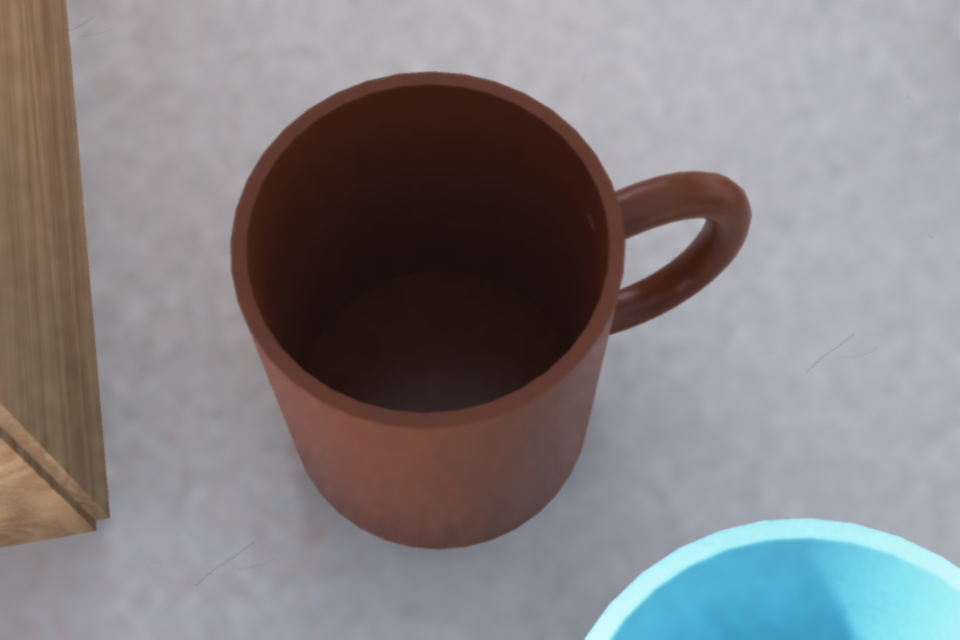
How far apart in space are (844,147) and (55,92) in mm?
209

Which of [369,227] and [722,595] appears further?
[369,227]

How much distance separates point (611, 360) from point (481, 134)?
0.086m

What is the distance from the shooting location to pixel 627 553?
1.111ft

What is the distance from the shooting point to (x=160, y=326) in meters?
0.361

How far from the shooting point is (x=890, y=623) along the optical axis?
243mm

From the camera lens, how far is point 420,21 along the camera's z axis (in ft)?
1.300

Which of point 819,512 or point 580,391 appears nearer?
point 580,391

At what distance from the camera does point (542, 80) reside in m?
0.389

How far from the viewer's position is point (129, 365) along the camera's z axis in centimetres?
35.7

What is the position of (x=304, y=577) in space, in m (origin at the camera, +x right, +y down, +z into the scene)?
(-0.042, 0.062, 0.336)

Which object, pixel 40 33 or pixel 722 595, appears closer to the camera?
pixel 722 595

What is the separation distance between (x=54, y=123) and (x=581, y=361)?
16.9cm

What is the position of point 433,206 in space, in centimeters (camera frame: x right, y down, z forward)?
(-1.1, -2.7, 32.9)

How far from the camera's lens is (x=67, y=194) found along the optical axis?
35.5 cm

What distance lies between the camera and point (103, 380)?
13.98 inches

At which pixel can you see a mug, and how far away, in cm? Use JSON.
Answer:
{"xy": [451, 295], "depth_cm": 36.0}

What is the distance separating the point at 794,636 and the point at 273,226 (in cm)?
13.1
